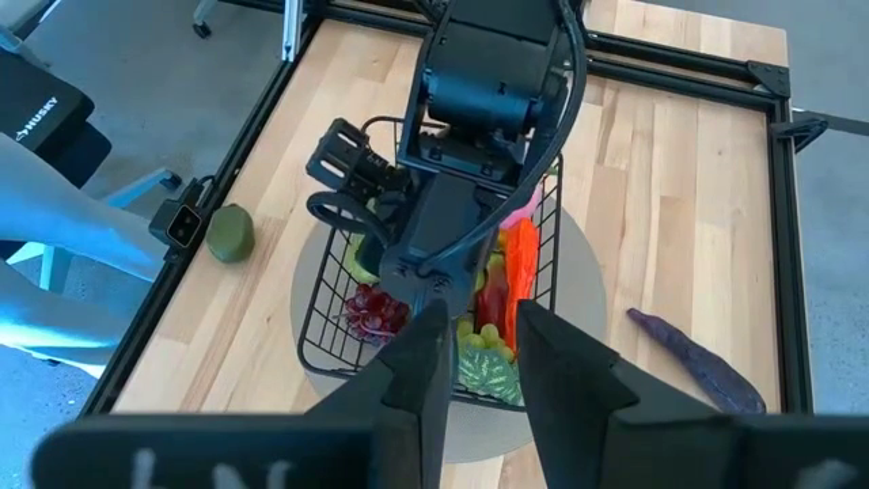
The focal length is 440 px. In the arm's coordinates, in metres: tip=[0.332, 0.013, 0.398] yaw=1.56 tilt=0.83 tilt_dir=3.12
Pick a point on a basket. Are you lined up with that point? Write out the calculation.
Basket: at (336, 355)
Going straight down, the gripper lands at: (434, 430)
Offset right in the picture ≈ -0.116 m
Offset up in the picture ≈ 0.079 m
Picture right, in the arm's axes = (cos(yaw), sin(yaw)) = (cos(1.56), sin(1.56)) = (0.011, 1.000)
Picture up, in the arm's axes = (-sin(yaw), cos(yaw)) = (-1.000, 0.011)
Move = offset right × picture right + offset up × picture up = -0.116 × (0.011, 1.000) + 0.079 × (-1.000, 0.011) = (-0.080, -0.115) m
Goal = tip + move = (0.332, 0.013) + (-0.080, -0.115) = (0.252, -0.102) m
Length of the move = √((-0.080)² + (-0.115)²) = 0.140 m
Lined up (within 0.02 m)? 0.140 ≥ 0.02, so no
